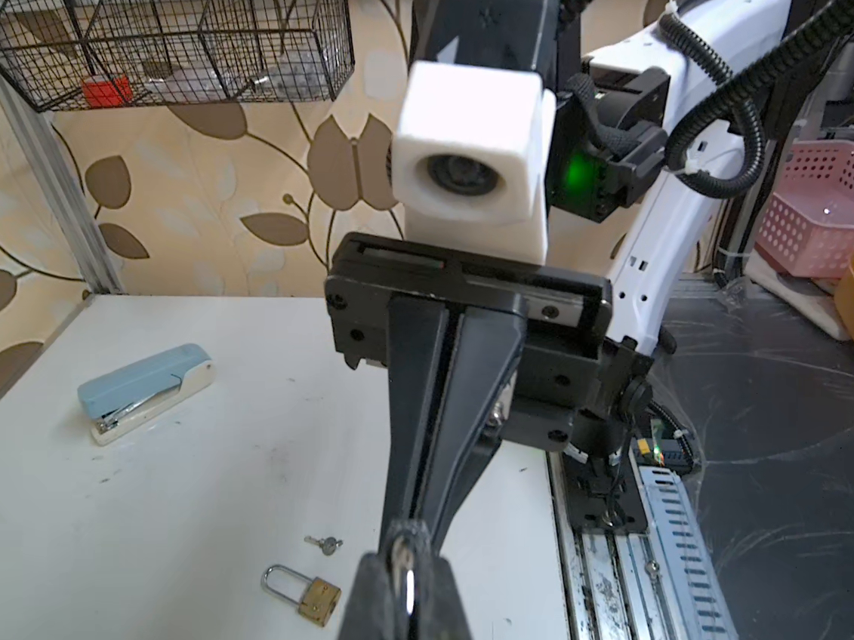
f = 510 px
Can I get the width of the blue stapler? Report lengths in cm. Approximately 6.6 centimetres.
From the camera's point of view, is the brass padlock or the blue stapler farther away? The blue stapler.
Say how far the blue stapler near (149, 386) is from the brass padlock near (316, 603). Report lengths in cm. Approximately 32.4 centimetres.
